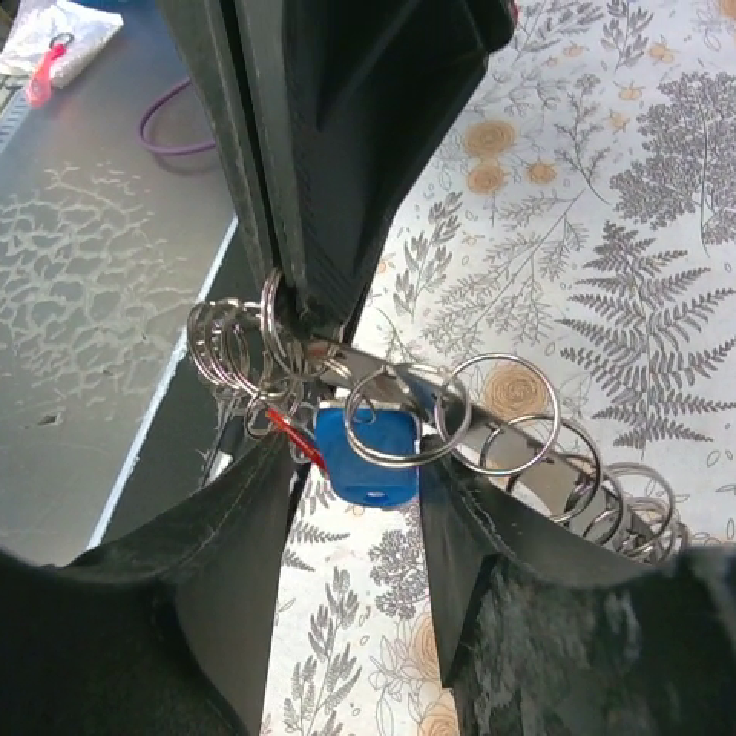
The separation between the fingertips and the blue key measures 0.6 in.
